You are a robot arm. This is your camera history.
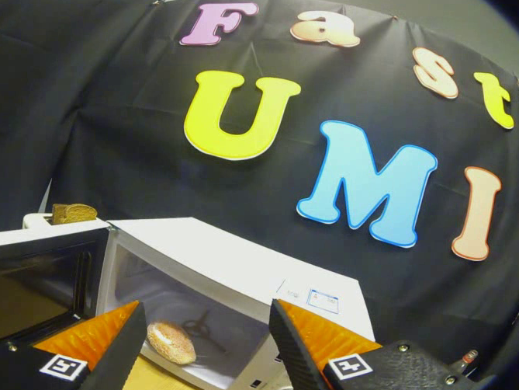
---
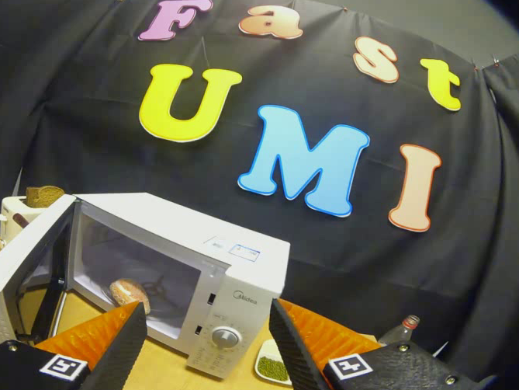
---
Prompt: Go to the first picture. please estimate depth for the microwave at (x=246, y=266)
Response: roughly 352mm

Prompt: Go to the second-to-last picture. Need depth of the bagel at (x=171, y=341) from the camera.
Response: roughly 291mm

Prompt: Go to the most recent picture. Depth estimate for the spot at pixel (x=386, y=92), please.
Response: roughly 714mm

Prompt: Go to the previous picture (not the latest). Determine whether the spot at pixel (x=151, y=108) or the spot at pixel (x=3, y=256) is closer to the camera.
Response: the spot at pixel (x=3, y=256)

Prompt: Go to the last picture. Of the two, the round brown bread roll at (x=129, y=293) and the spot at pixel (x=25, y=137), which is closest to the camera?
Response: the round brown bread roll at (x=129, y=293)

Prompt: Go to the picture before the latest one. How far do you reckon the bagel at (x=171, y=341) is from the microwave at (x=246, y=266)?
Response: roughly 178mm

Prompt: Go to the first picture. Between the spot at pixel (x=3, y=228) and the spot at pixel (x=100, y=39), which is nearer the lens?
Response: the spot at pixel (x=3, y=228)

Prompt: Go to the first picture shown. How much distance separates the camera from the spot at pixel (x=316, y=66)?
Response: roughly 679mm

